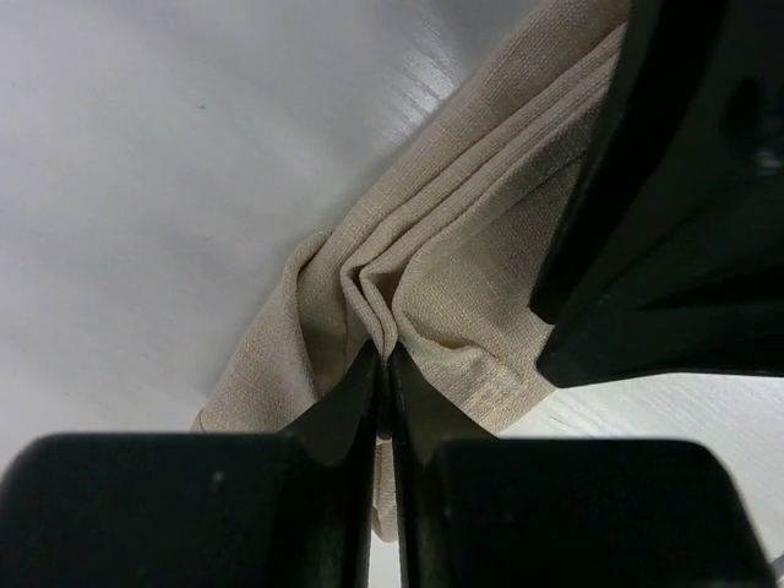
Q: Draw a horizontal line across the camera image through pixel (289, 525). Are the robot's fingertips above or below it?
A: above
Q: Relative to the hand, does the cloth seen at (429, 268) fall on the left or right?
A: right
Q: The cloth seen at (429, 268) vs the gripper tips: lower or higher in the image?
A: higher
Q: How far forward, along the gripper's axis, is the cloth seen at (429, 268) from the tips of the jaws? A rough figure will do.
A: 1 cm
